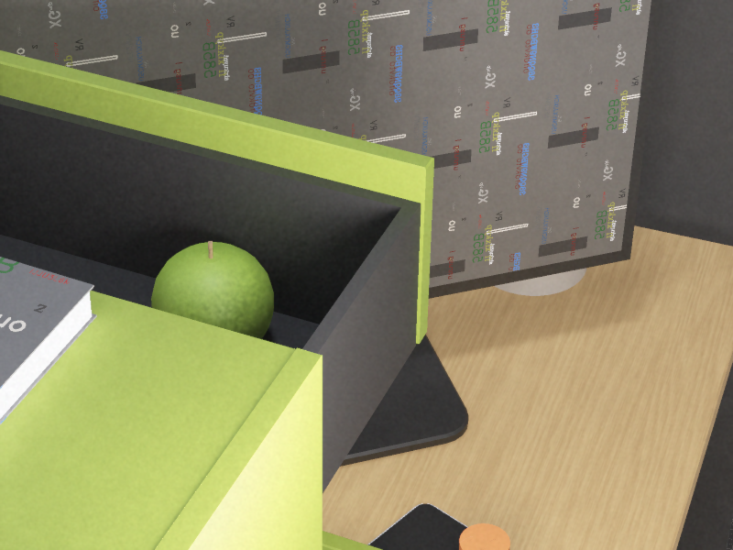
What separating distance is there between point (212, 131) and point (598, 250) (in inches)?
19.80

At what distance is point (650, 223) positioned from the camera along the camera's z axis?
174.4cm

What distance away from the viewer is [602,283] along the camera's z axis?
1.578 meters

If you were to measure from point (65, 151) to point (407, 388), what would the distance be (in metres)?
0.455

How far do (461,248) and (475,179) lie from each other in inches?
2.45

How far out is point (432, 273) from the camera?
1423mm

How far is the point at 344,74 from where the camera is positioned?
129.0cm

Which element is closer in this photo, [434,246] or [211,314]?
[211,314]

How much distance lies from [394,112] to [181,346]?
499 millimetres

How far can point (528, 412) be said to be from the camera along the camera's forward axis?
1451mm

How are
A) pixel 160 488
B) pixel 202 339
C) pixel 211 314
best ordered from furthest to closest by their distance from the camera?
pixel 211 314 → pixel 202 339 → pixel 160 488

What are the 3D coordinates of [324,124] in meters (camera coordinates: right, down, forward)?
(-0.029, -0.104, 1.310)

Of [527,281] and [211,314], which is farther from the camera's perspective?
[527,281]

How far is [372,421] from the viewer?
56.16 inches

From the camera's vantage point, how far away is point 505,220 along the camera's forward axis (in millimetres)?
1414

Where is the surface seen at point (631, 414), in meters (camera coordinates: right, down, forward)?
(0.203, 0.107, 1.451)

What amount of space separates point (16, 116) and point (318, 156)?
0.186 m

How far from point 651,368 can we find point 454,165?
0.255 metres

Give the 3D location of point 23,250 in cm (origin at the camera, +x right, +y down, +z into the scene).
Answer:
(-20.4, -1.4, 113.0)

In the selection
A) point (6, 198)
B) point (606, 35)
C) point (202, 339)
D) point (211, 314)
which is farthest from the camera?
point (606, 35)

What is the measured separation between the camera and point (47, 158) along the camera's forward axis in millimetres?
1090

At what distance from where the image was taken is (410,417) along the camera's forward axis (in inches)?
56.31

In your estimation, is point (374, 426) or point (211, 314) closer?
point (211, 314)
